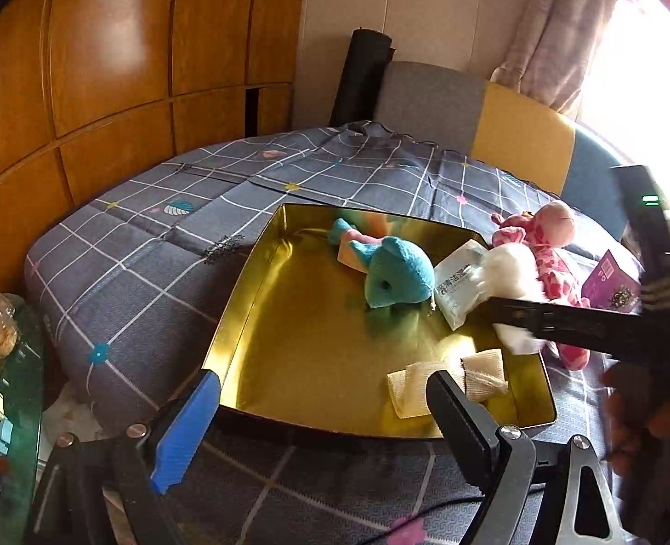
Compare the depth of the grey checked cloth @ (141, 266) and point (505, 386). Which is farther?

grey checked cloth @ (141, 266)

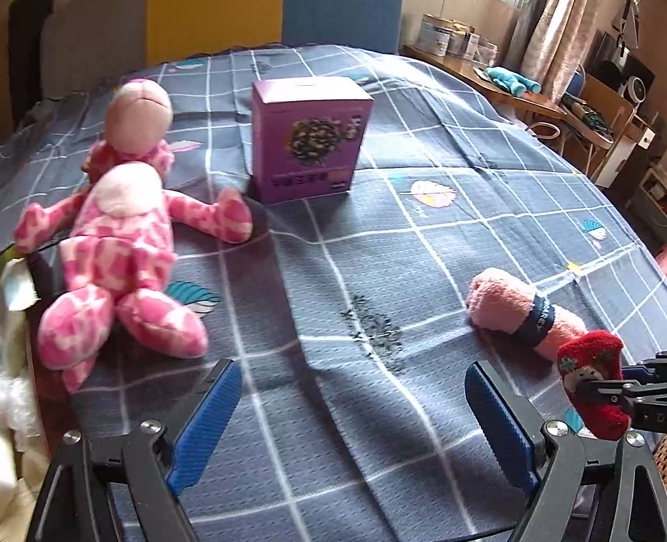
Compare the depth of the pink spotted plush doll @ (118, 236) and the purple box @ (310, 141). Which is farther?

purple box

